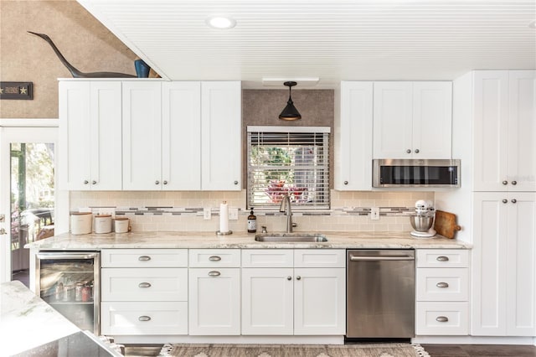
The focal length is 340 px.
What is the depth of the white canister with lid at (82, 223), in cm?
326.4
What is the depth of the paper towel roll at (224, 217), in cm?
331.4
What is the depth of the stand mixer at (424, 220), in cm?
317.0
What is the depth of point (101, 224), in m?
3.332
